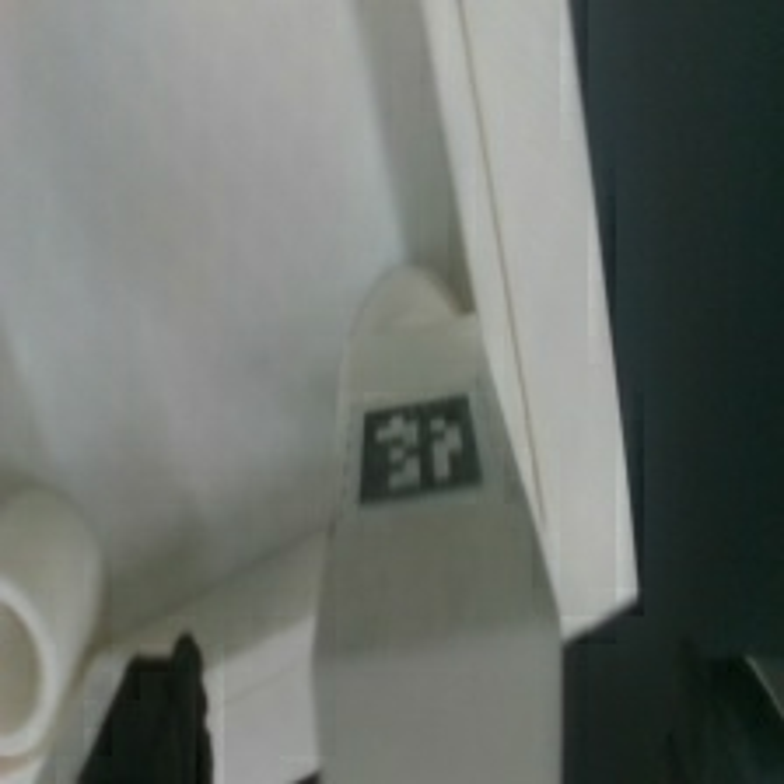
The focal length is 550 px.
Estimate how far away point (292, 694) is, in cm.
14.5
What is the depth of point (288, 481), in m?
0.16
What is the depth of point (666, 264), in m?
0.15
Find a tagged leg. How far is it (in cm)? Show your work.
Pixel: (425, 491)
Endpoints: (334, 526), (533, 526)
Size in the image = 533 - 334 = 199 px
Actual size ≈ 2.9 cm
Distance from the camera = focal length * actual size / size in the image = 550 * 2.9 / 199 = 8.0 cm
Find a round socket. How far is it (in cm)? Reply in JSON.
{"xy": [29, 649], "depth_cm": 15.4}
